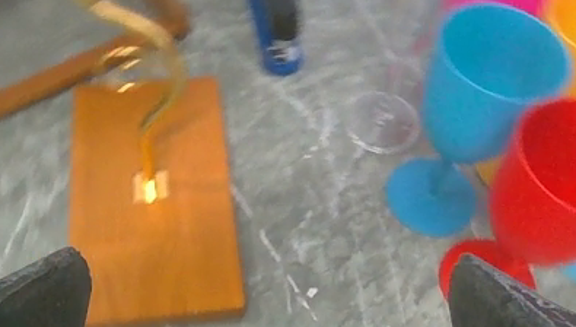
how far away is the spot at pixel <344, 57> from the camera in this shot
I need it in mm. No need to be exact. Reply in plain English. From the look of it, the spot at pixel <344, 57> is 595 millimetres from the camera.
How far is the spot at pixel <25, 177> located from the spot at pixel <432, 323>, in mm? No need to be exact. Reply in plain English. The real-world distance between the spot at pixel <25, 177> and the spot at pixel <432, 323> is approximately 331 millimetres.
What depth would a depth sensor at the camera report for the spot at pixel <432, 323>, in mm? No need to be exact. Reply in plain English. The spot at pixel <432, 323> is at a depth of 451 millimetres.
distance camera the spot at pixel <143, 263>
I need it in mm. No need to be exact. Reply in plain English. The distance between the lens and the spot at pixel <143, 263> is 439 millimetres.
